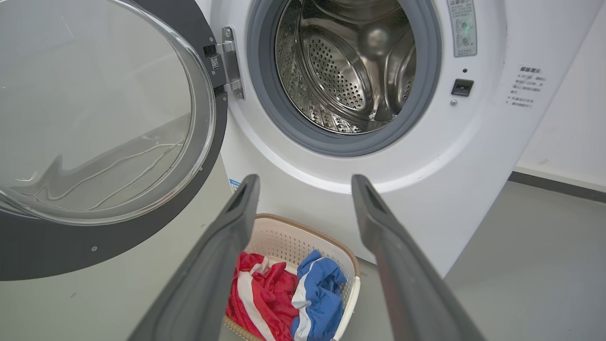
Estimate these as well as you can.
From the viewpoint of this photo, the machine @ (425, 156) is 390 mm away.
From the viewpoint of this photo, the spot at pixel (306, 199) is 573 mm away.
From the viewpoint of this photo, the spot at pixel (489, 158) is 329 mm away.
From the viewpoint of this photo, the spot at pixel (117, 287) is 595 mm away.
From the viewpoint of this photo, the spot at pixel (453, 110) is 335 mm away.
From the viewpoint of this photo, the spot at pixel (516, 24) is 242 mm away.
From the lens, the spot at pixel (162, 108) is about 428 mm away.
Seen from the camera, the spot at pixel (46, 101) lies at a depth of 315 mm.
